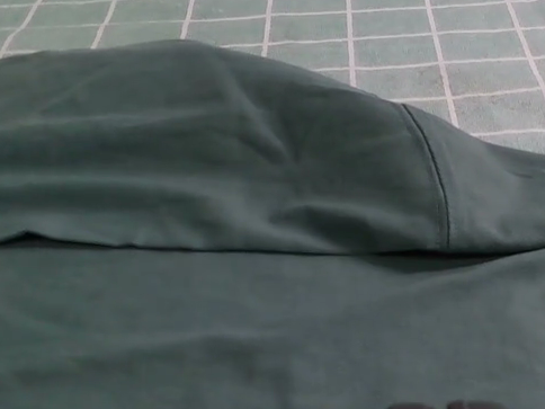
Q1. Pixel [508, 348] — depth?
A1. approx. 0.342 metres

Q2. Depth of pixel [367, 305] from the viewer?
A2. approx. 0.370 metres

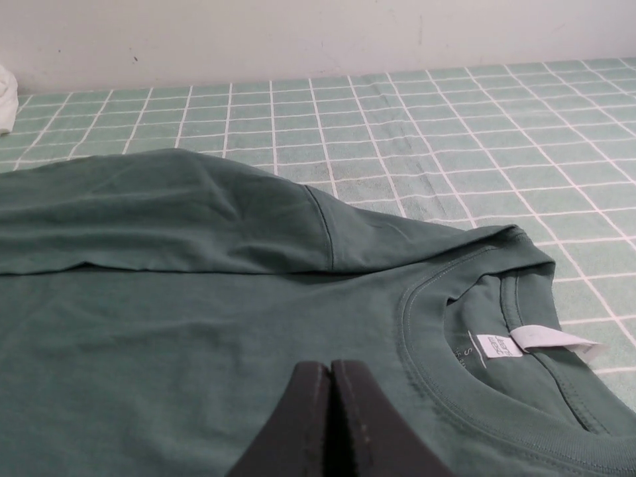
Q3. Pixel [435, 274] — depth?
A3. approx. 0.388 metres

Q4. Depth of pixel [26, 342] from the viewer?
A4. approx. 0.350 metres

